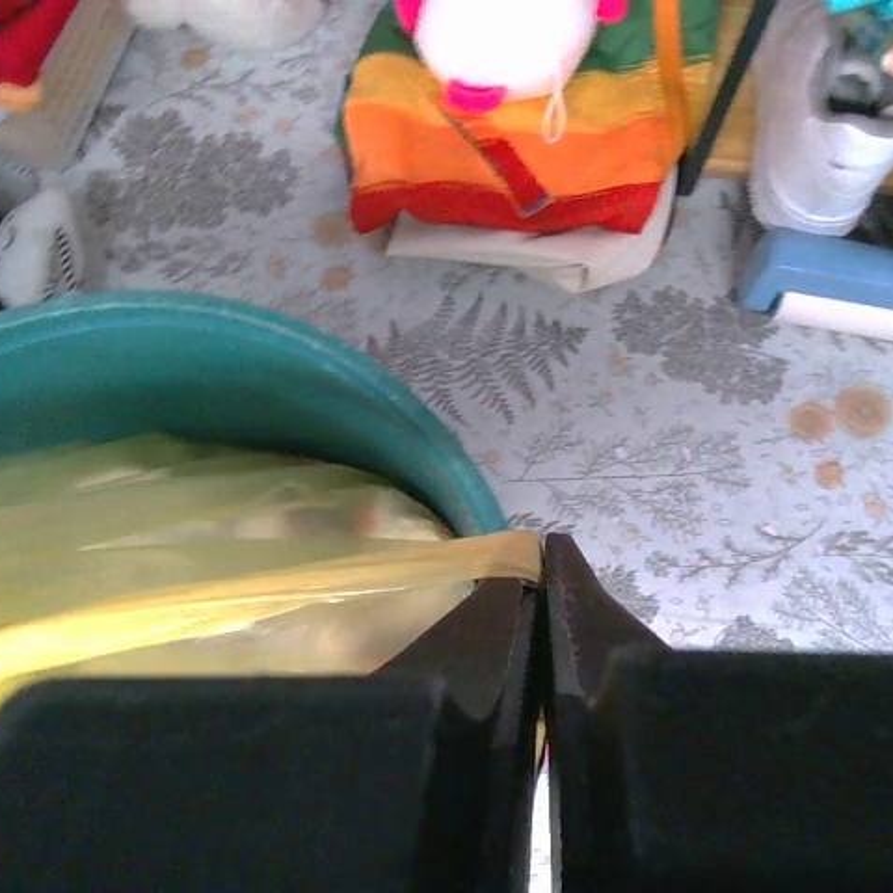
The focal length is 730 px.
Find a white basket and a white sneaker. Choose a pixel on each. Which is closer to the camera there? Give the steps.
White basket: at (39, 138), depth: about 47.0 cm
White sneaker: at (838, 121), depth: about 40.2 cm
Depths: 40.2 < 47.0
Answer: white sneaker
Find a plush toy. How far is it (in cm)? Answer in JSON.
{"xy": [493, 51], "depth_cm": 45.9}
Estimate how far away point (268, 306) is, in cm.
50.8
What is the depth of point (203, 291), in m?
0.507
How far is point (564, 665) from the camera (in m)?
0.080
